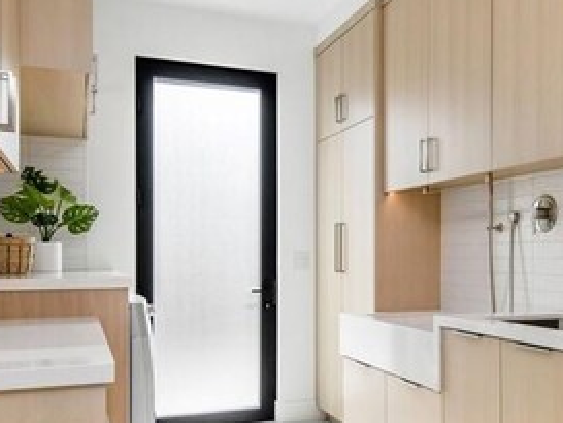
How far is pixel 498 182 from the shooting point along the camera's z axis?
313 cm

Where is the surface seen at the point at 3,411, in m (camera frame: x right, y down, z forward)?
(-0.49, 0.36, 1.23)

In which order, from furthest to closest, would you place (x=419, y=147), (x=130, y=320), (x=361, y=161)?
(x=361, y=161) > (x=419, y=147) > (x=130, y=320)

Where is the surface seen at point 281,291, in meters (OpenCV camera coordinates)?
(0.01, 0.55, 4.49)

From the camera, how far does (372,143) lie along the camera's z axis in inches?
145

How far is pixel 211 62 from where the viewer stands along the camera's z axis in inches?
177

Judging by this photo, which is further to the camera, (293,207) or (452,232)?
(293,207)

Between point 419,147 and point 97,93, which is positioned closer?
point 419,147

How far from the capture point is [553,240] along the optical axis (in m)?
2.74

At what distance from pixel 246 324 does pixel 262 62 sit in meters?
1.76

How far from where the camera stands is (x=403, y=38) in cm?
346

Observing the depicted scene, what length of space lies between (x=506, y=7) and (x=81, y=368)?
2153 millimetres

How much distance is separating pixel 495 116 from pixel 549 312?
0.85m

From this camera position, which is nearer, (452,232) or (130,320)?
(130,320)

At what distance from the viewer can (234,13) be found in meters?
4.50

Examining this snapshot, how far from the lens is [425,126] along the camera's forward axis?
3.22m

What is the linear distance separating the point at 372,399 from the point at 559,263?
3.71 feet

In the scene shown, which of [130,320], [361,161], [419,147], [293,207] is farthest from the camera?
[293,207]

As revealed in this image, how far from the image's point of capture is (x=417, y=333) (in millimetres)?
2734

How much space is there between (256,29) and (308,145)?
830 mm

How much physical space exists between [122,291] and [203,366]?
191 cm

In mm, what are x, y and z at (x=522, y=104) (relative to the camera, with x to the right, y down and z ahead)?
(934, -413, 2498)

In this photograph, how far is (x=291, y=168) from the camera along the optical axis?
4.55 metres
